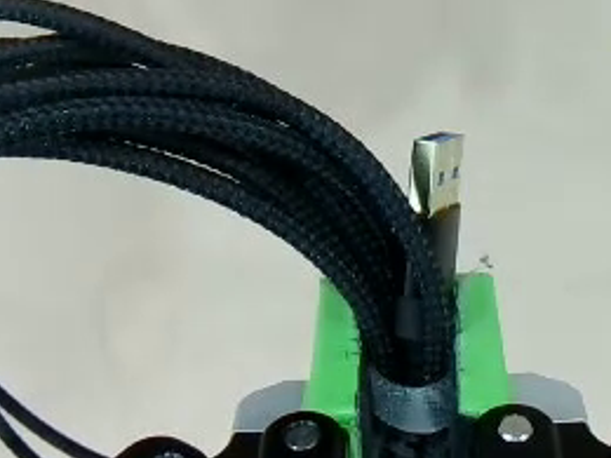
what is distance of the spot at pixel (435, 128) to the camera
28.4 centimetres

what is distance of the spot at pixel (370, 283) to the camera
13.4 centimetres

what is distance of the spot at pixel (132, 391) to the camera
33.7 centimetres

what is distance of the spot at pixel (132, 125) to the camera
12.5 centimetres

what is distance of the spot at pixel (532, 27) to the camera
26.7 centimetres

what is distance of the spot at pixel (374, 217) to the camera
13.1 centimetres

